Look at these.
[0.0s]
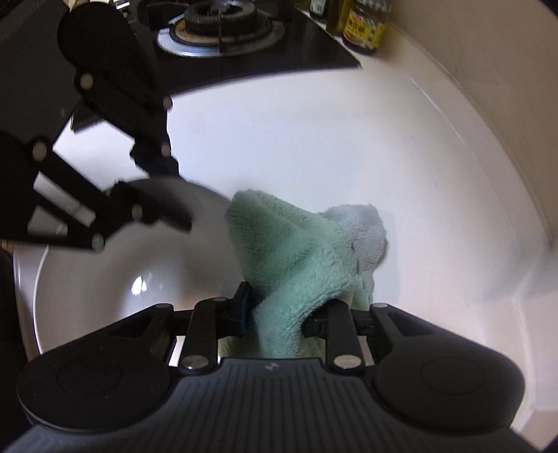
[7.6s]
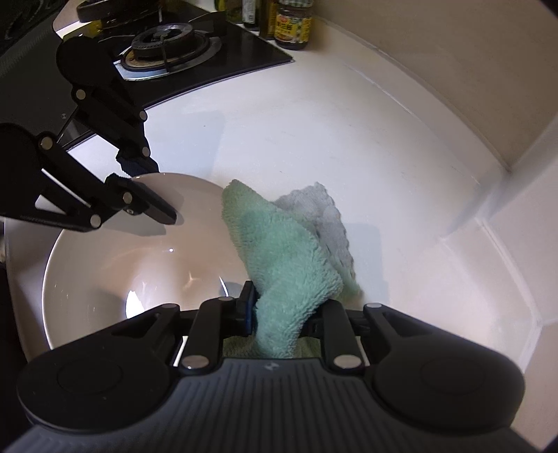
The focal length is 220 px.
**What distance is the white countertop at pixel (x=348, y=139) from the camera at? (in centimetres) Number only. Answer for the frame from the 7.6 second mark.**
24.9

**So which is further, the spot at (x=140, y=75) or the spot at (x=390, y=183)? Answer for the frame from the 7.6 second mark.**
spot at (x=140, y=75)

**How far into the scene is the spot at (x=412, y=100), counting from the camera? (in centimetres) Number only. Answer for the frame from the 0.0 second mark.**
23.8

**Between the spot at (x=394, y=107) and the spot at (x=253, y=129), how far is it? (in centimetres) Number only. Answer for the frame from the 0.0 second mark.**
18.8

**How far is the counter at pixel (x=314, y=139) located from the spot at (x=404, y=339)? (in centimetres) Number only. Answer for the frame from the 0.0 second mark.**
15.6

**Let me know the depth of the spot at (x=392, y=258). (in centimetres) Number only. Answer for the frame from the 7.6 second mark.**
17.7

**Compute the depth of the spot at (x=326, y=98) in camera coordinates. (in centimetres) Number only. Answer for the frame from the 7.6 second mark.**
29.2

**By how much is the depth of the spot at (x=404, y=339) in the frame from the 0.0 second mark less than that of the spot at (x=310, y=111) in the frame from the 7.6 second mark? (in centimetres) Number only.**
20.7

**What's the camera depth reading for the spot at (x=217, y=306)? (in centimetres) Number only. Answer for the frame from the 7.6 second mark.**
9.0

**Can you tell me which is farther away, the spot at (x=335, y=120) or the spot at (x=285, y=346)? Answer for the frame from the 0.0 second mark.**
spot at (x=335, y=120)

